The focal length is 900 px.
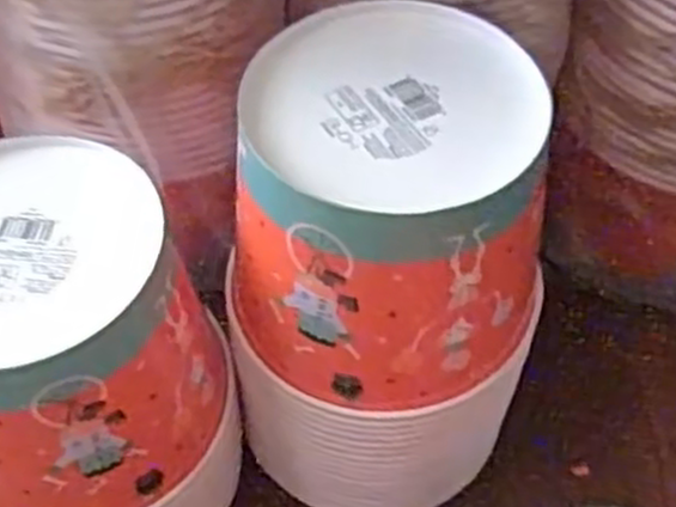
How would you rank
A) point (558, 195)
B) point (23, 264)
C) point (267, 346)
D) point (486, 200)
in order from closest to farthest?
point (486, 200)
point (23, 264)
point (267, 346)
point (558, 195)

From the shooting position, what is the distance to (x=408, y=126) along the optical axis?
382 millimetres

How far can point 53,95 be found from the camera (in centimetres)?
45.5

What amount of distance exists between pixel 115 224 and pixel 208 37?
115 millimetres

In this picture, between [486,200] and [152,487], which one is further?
[152,487]

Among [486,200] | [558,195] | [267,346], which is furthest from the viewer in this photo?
[558,195]

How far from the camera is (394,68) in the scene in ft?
1.317

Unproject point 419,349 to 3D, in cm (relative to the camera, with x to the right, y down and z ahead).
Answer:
(3.5, 4.2, 39.9)

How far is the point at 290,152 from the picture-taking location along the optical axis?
14.46 inches

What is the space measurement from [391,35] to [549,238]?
0.211 metres

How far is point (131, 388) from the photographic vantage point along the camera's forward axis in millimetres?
392

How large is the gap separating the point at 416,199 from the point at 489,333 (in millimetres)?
99

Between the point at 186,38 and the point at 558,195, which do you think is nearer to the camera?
the point at 186,38

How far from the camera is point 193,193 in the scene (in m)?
0.477

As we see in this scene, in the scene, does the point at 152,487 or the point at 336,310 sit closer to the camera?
the point at 336,310

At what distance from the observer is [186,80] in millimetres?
451

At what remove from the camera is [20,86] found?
457mm

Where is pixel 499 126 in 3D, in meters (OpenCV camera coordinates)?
(0.066, -0.053, 0.372)

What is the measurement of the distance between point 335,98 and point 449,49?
2.26 inches

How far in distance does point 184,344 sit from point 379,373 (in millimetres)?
91

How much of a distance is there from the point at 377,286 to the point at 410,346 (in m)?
0.042

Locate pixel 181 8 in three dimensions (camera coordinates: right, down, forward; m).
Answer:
(-0.075, -0.117, 0.421)

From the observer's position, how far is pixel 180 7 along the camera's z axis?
421mm
